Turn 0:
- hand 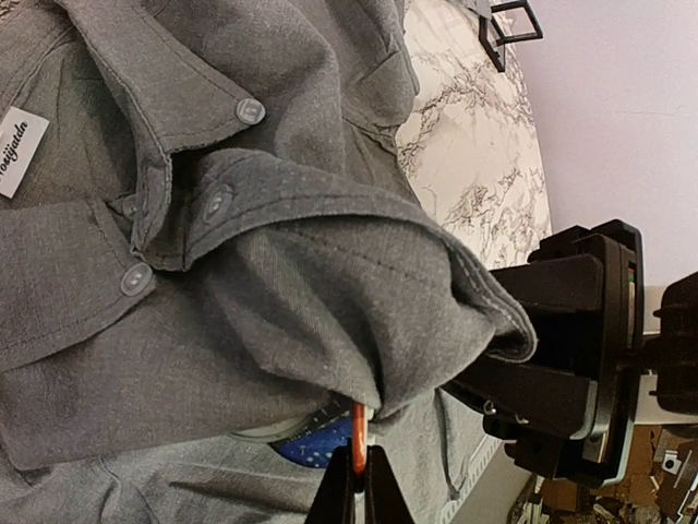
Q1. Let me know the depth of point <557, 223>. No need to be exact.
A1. It's about 66 centimeters away.

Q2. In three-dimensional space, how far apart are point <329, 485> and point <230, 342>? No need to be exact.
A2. Straight line: 6 centimeters.

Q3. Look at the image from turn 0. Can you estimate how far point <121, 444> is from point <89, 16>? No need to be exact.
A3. ~16 centimeters

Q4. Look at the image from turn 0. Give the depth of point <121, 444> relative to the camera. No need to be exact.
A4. About 9 centimeters from the camera.

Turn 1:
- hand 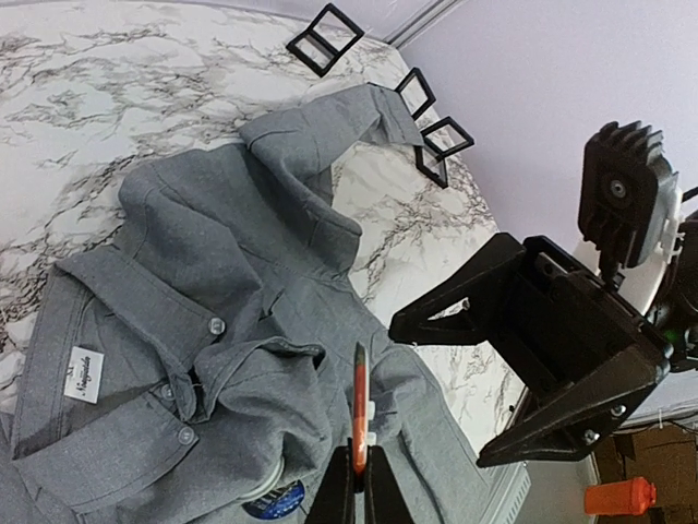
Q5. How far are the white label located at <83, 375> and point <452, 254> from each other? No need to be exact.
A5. That's roughly 48 centimeters.

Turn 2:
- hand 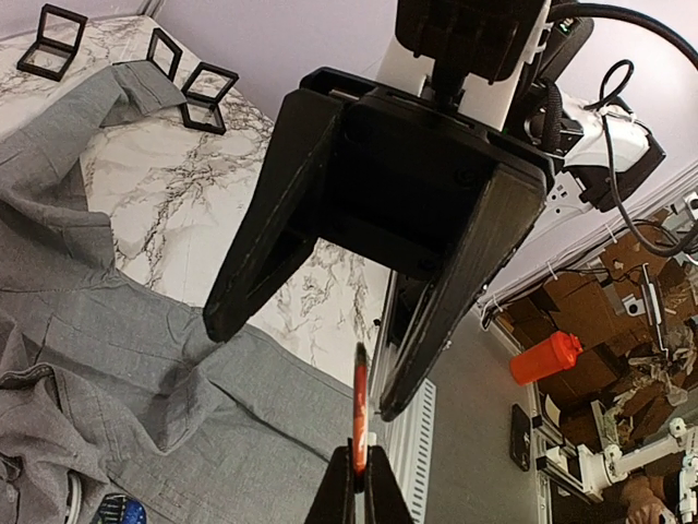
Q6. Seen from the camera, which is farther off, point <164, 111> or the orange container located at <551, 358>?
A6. the orange container located at <551, 358>

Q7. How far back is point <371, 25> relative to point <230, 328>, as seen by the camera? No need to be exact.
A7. Roughly 45 centimeters farther from the camera.

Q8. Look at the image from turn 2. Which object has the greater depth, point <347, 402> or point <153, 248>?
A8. Point <347, 402>, by depth.

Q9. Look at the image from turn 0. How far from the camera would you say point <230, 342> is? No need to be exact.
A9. Depth: 11 centimeters.

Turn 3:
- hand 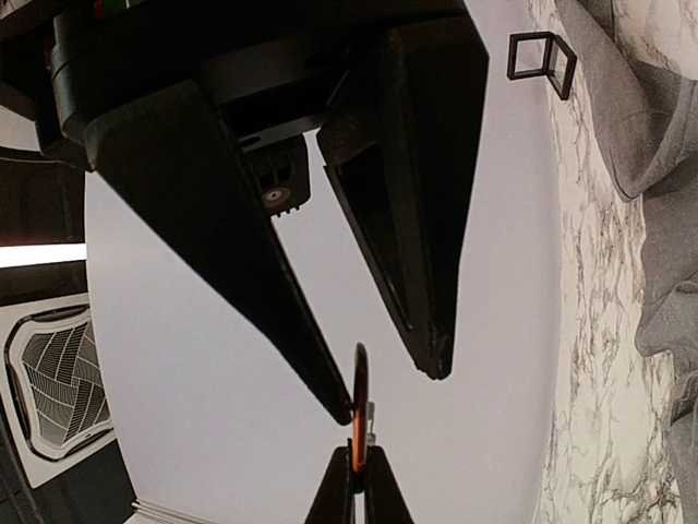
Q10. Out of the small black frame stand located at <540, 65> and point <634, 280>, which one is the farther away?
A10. That would be the small black frame stand located at <540, 65>.

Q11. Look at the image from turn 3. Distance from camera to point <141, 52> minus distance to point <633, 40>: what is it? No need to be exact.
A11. Depth difference is -18 centimeters.

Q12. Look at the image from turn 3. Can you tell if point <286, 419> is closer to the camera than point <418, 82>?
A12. No

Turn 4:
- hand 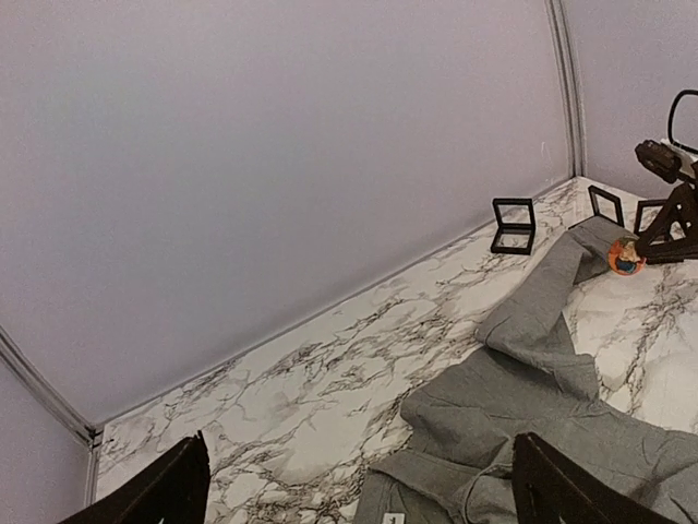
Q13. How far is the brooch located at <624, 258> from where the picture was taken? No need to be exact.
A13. Estimated at 32 centimeters.

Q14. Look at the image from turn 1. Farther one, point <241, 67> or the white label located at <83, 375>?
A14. Point <241, 67> sits farther back.

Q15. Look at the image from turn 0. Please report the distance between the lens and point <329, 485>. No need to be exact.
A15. 7 centimeters or so.

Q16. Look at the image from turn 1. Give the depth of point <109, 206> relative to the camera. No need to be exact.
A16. That's 23 centimeters.

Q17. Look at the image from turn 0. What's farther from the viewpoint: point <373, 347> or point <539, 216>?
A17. The farther one is point <539, 216>.

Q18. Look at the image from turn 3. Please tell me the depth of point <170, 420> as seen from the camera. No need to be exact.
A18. 69 centimeters from the camera.

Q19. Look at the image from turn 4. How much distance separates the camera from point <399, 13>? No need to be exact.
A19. 48 centimeters from the camera.

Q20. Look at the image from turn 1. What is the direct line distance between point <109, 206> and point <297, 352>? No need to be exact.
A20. Roughly 18 centimeters.

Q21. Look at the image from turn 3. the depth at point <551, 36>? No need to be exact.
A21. 38 centimeters from the camera.

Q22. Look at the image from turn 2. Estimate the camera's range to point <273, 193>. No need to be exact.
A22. Close to 10 centimeters.

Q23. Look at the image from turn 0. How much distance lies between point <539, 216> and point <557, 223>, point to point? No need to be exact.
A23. It comes to 13 centimeters.

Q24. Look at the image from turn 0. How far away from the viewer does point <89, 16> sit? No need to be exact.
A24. Depth: 9 centimeters.

